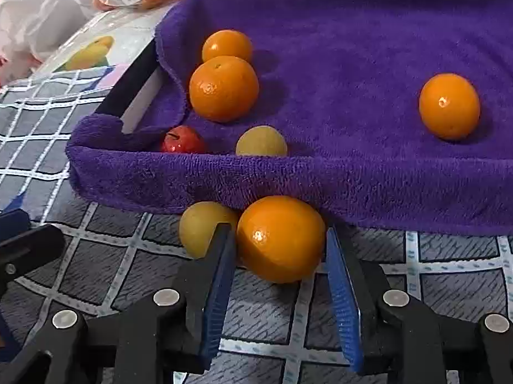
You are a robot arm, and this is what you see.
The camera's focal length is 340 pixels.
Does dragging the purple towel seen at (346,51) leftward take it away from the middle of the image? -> No.
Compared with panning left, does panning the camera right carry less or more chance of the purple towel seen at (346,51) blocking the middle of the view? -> More.
